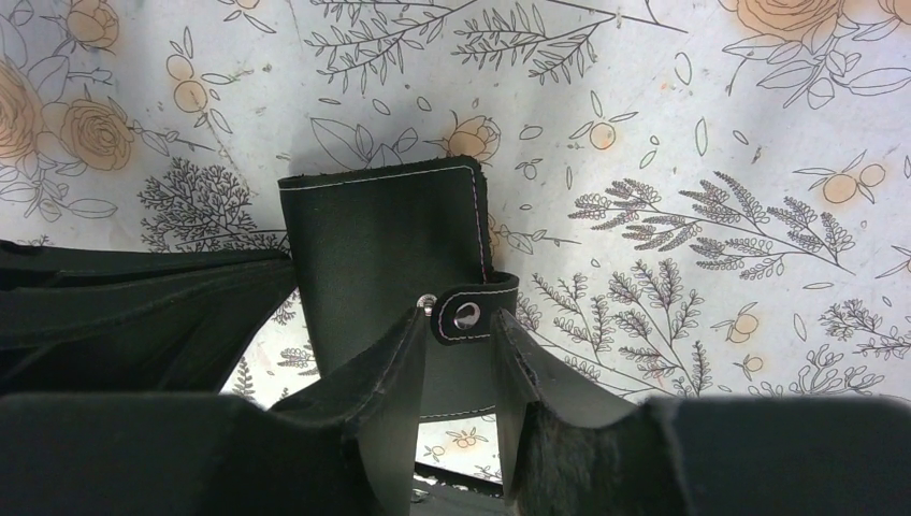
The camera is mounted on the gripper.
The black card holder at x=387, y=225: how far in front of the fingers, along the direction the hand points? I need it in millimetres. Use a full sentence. In the gripper's forward direction, the gap from the tips to the black card holder at x=387, y=225 measures 33 mm.
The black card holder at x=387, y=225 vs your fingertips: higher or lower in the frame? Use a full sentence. The black card holder at x=387, y=225 is higher in the frame.
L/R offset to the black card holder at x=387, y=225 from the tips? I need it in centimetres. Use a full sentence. Relative to the jaws, the side-to-side position of the black card holder at x=387, y=225 is 2.5 cm to the left.
